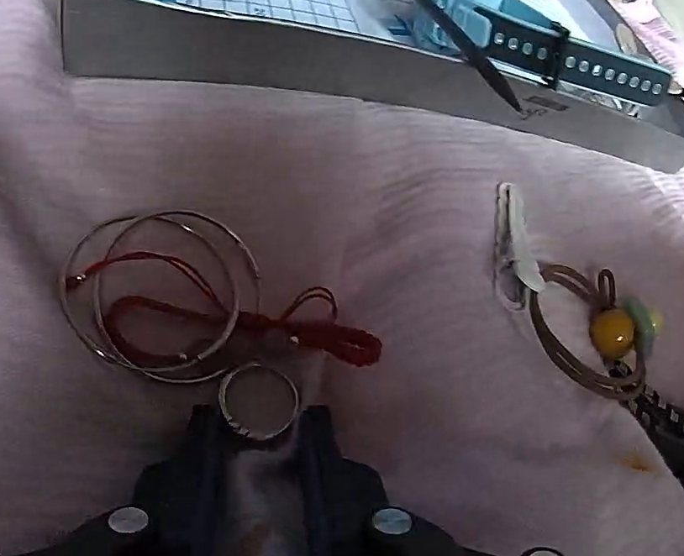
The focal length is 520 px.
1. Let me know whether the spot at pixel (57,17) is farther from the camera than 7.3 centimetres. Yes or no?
Yes.
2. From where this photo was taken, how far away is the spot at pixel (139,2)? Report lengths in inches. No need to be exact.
5 inches.
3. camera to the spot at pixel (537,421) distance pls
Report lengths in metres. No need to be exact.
0.12 metres.
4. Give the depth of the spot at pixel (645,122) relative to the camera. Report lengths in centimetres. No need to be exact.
22 centimetres.
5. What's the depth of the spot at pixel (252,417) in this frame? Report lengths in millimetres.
105 millimetres.
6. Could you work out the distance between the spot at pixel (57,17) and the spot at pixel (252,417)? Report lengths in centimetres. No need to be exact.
13 centimetres.
